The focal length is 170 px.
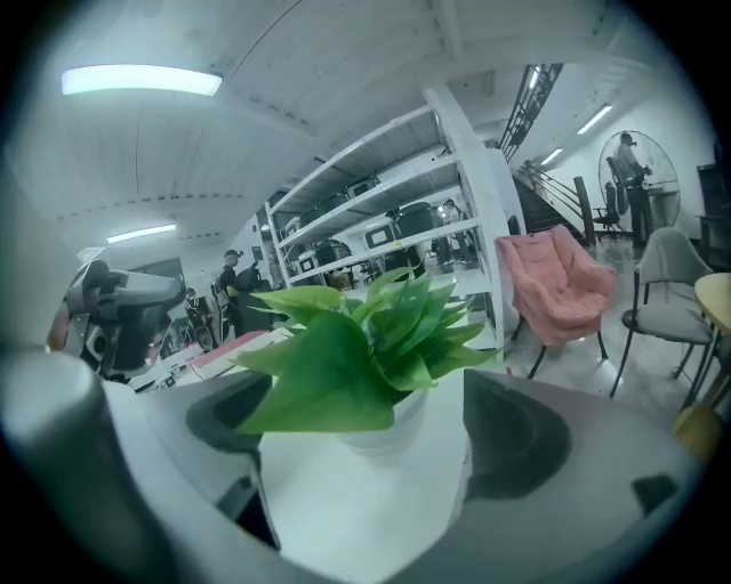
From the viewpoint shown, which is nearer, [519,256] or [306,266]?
[519,256]

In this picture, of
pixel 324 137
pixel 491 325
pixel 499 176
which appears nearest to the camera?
pixel 491 325

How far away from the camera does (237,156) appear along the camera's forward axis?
163.2 cm

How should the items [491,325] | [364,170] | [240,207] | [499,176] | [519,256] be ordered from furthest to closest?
1. [240,207]
2. [499,176]
3. [364,170]
4. [491,325]
5. [519,256]

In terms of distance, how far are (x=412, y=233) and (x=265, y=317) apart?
116.5 cm

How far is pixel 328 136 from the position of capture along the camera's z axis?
182.6cm

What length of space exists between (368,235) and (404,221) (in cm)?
32.5

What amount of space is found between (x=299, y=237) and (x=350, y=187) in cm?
74.1

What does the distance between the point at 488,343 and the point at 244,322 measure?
178.0 centimetres

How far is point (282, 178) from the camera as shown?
8.087 ft

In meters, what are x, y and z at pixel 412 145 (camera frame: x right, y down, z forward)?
(0.431, -1.269, 1.224)

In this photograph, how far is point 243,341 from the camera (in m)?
0.50

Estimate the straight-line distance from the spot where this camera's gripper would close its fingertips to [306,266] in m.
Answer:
1.91

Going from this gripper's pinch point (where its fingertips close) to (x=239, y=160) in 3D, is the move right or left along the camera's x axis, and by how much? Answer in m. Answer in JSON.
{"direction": "left", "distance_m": 1.703}

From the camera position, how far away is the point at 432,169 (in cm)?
91.0

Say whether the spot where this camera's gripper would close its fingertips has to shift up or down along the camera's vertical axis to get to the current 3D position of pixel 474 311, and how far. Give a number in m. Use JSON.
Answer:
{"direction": "down", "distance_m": 0.176}

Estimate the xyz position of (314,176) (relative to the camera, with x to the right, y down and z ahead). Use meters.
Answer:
(-0.437, -1.004, 1.335)

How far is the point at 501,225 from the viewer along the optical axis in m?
1.09

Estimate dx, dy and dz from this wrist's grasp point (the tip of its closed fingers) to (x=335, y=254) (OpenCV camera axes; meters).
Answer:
(-0.273, -0.386, 1.535)

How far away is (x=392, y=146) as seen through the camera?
1196mm

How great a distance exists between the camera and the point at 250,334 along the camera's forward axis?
57.3 centimetres

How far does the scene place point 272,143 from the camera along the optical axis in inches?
66.12

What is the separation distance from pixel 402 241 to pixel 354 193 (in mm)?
612

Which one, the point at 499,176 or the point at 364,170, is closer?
the point at 364,170

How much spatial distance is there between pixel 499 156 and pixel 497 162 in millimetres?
142

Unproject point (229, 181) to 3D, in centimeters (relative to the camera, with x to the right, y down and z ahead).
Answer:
(-212.4, -169.1, 202.6)

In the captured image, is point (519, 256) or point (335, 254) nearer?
point (519, 256)
